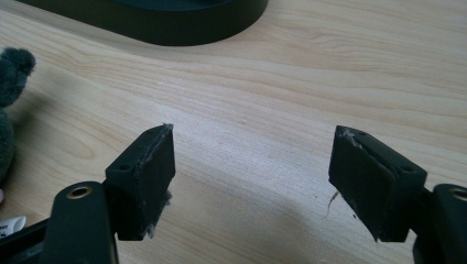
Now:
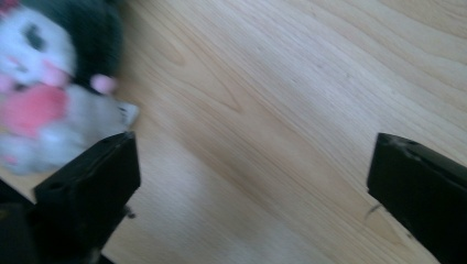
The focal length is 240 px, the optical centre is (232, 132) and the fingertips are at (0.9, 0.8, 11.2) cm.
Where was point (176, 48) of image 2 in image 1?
[86, 144]
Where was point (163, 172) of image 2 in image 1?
out of view
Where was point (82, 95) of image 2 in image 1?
out of view
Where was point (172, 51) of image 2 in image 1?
[80, 147]
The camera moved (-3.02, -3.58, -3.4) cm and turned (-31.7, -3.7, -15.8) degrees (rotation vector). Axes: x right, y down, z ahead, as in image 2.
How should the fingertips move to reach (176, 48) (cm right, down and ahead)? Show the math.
In image 1: (86, 144)
Lens distortion: small
Corrected for the turn = (86, 144) rotated by (31.7, 3.7, 15.8) degrees = (104, -44)
Shift in y = -44 - 48 = -92 px
Pixels from centre = -44 - 132 = -176 px
Depth = (focal length * move down - pixels from centre * move ahead) / shift = (240 * (-3.58) - (-176) * (-3.4)) / (-92) = (-859.2 - 598.4) / (-92) = -1457.6 / (-92) = 15.8 cm
Right of the camera = (x - centre x) * depth / focal length = (176 - 232) * 15.8 / 240 = -3.7 cm
Down from the camera = (y - centre y) * depth / focal length = (48 - 132) * 15.8 / 240 = -5.5 cm
Offset = (right, down, depth) - fingertips = (-3.7, -5.5, 15.8) - (0.9, 0.8, 11.2) = (-4.6, -6.3, 4.6) cm
If I closed now, would that point be between the fingertips? no
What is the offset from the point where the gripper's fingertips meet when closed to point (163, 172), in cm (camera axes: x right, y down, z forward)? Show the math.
In image 1: out of view, so can't triangulate
Depth by eye: about 16.0 cm
Right of the camera = (x - centre x) * depth / focal length = (163 - 232) * 16.0 / 240 = -4.6 cm
Down from the camera = (y - centre y) * depth / focal length = (172 - 132) * 16.0 / 240 = 2.7 cm
Offset = (right, down, depth) - fingertips = (-4.6, 2.7, 16.0) - (0.9, 0.8, 11.2) = (-5.5, 1.9, 4.8) cm
If I closed now, would that point be between the fingertips? no
